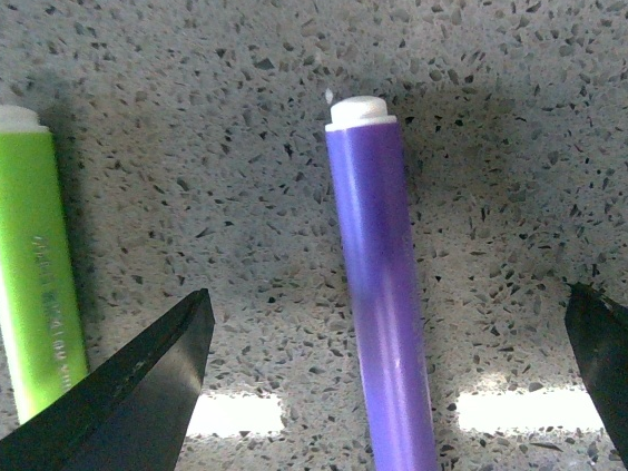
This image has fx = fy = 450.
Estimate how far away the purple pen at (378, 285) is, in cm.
10.1
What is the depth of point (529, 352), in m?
0.112
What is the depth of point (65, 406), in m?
0.063
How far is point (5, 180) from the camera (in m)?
0.095
